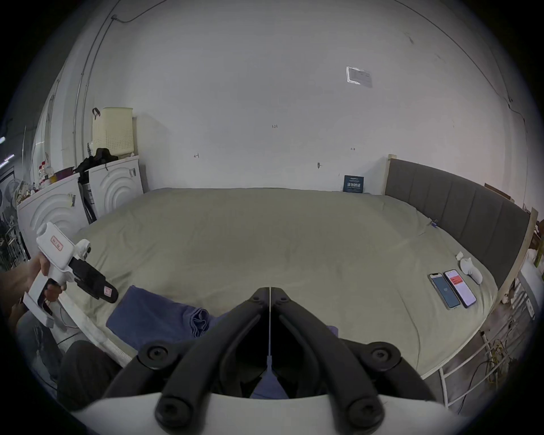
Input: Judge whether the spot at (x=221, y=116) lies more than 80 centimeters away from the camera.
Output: Yep.
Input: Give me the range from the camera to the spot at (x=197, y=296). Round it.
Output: 31 centimeters.
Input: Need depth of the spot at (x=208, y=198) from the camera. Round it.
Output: 94 centimeters.
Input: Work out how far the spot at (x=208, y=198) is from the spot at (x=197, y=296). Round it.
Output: 73 centimeters.
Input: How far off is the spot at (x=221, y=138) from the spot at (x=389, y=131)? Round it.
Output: 137 centimeters.
